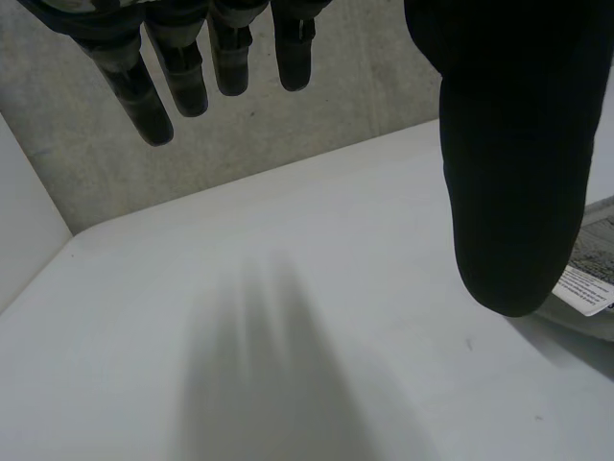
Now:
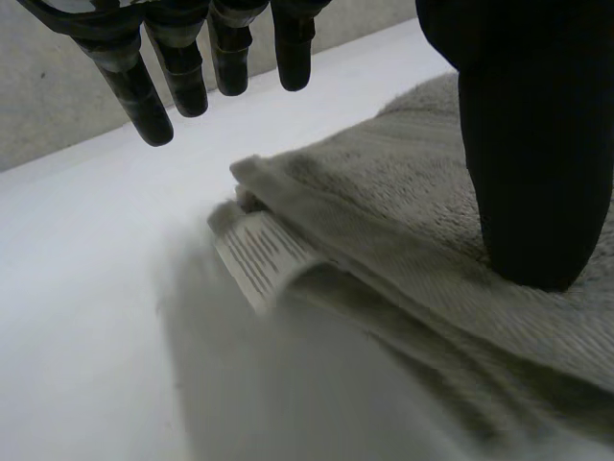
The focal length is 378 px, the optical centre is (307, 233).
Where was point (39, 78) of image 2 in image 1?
[249, 116]
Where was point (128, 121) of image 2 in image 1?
[308, 155]
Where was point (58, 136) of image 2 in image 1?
[251, 164]
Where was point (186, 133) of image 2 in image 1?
[382, 176]
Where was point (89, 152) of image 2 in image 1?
[284, 181]
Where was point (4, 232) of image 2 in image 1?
[251, 247]
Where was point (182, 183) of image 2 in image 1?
[408, 226]
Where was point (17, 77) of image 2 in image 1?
[234, 115]
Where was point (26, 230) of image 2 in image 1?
[272, 248]
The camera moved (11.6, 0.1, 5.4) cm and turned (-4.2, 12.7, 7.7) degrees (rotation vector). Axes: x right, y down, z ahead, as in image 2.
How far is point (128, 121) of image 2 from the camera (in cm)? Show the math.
Match in image 1: (308, 155)
Lens distortion: small
Without the rotation = (308, 155) rotated by (4.2, -12.7, -7.7) degrees = (209, 129)
Parallax in x = 209 − 128 = 81 px
Pixels from centre = 209 − 307 = -98 px
Depth = (focal length × move right − pixels from centre × move ahead) / parallax = (378 × 11.6 − (-98) × 5.4) / 81 = (4384.8 − (-529.2)) / 81 = 4914 / 81 = 60.7 cm
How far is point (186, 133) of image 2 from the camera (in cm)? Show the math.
Match in image 1: (382, 176)
Lens distortion: small
Without the rotation = (382, 176) rotated by (4.2, -12.7, -7.7) degrees = (288, 145)
Parallax in x = 288 − 186 = 102 px
Pixels from centre = 288 − 307 = -19 px
Depth = (focal length × move right − pixels from centre × move ahead) / parallax = (378 × 11.6 − (-19) × 5.4) / 102 = (4384.8 − (-102.6)) / 102 = 4487.4 / 102 = 44.0 cm
